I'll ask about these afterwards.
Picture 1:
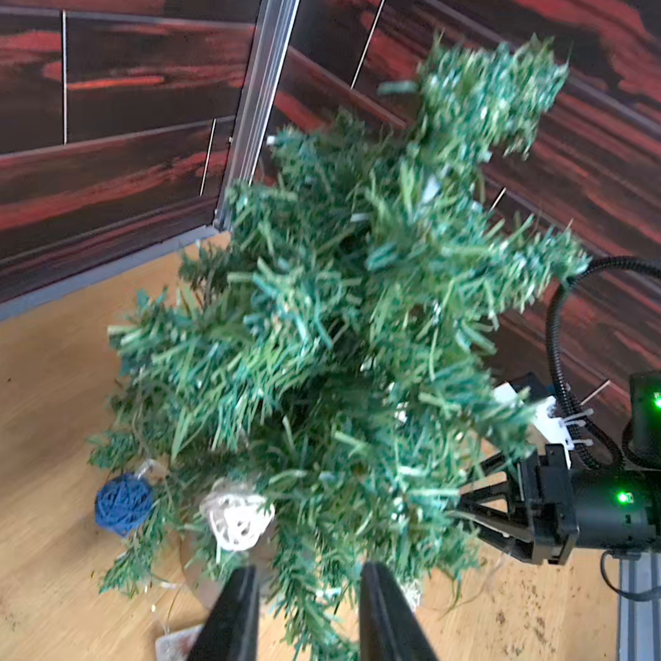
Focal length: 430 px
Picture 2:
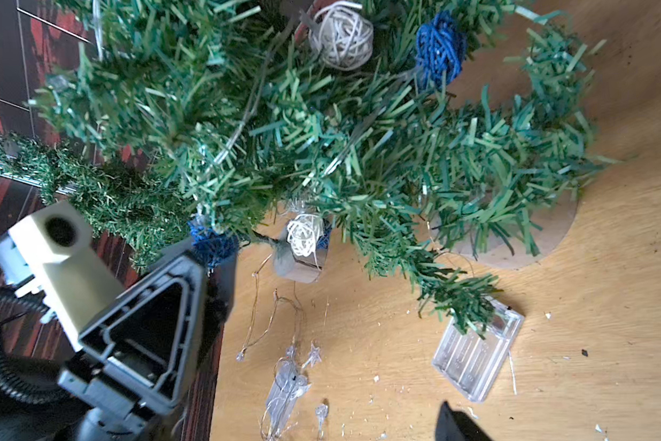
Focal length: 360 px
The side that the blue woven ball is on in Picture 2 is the right.
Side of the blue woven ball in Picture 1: left.
